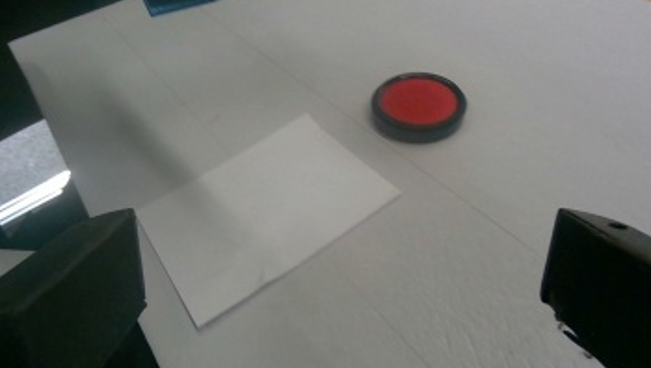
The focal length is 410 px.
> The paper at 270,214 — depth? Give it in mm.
I'd estimate 262 millimeters.
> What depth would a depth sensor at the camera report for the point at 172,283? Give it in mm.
235 millimeters, roughly.
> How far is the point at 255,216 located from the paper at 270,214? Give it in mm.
About 10 millimeters.
